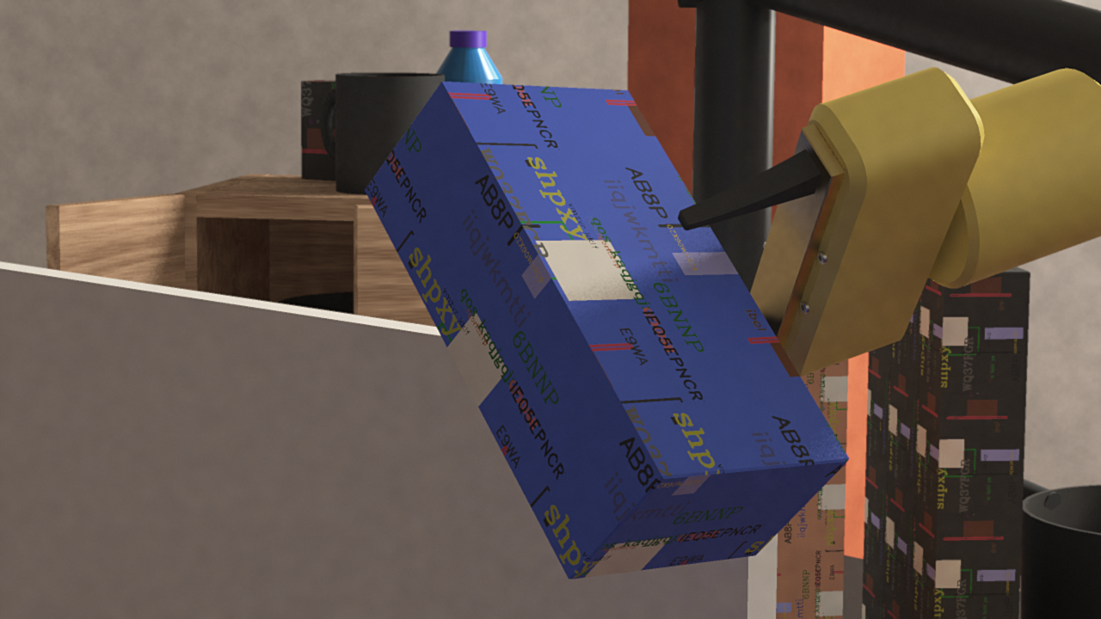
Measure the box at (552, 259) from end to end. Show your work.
Physical span ≈ 20.4 cm
Endpoints: (446, 81), (732, 558)
Apparent span = √((732 - 446)² + (558 - 81)²) = 556 px
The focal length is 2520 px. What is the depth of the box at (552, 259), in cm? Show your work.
Distance = focal length · physical span / apparent span = 2520 · 20.4 / 556 = 92.5 cm
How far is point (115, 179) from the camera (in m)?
5.177
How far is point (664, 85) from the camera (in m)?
3.111
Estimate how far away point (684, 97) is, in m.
3.090
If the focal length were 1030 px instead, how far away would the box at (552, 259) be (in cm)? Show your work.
Distance = focal length · physical span / apparent span = 1030 · 20.4 / 556 = 37.8 cm
